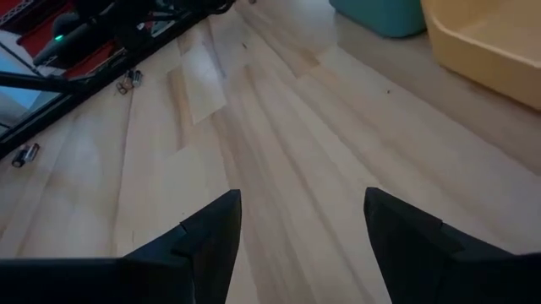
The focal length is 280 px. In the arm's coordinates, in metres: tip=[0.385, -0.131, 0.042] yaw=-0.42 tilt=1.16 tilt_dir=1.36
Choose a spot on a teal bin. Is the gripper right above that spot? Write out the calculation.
Teal bin: at (393, 17)
Spot straight below the gripper: (336, 249)
Gap right in the image ≈ 0.076 m
Gap up in the image ≈ 0.153 m
Image right, in the arm's axes = (cos(yaw), sin(yaw)) = (cos(-0.42), sin(-0.42)) = (0.913, -0.408)
Image up, in the arm's axes = (-sin(yaw), cos(yaw)) = (0.408, 0.913)
Move = gap right * image right + gap up * image up = 0.076 * (0.913, -0.408) + 0.153 * (0.408, 0.913) = (0.132, 0.109) m
New position = tip + move = (0.385, -0.131) + (0.132, 0.109) = (0.517, -0.022) m
Length of the move = sqrt(0.132^2 + 0.109^2) = 0.171 m
Lined up (within 0.02 m)? 0.171 >= 0.02, so no
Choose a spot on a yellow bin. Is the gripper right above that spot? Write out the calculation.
Yellow bin: at (483, 30)
Spot straight below the gripper: (336, 249)
Gap right in the image ≈ 0.124 m
Gap up in the image ≈ 0.124 m
Image right, in the arm's axes = (cos(yaw), sin(yaw)) = (cos(-0.42), sin(-0.42)) = (0.913, -0.408)
Image up, in the arm's axes = (-sin(yaw), cos(yaw)) = (0.408, 0.913)
Move = gap right * image right + gap up * image up = 0.124 * (0.913, -0.408) + 0.124 * (0.408, 0.913) = (0.164, 0.063) m
New position = tip + move = (0.385, -0.131) + (0.164, 0.063) = (0.549, -0.068) m
Length of the move = sqrt(0.164^2 + 0.063^2) = 0.176 m
Lined up (within 0.02 m)? 0.176 >= 0.02, so no
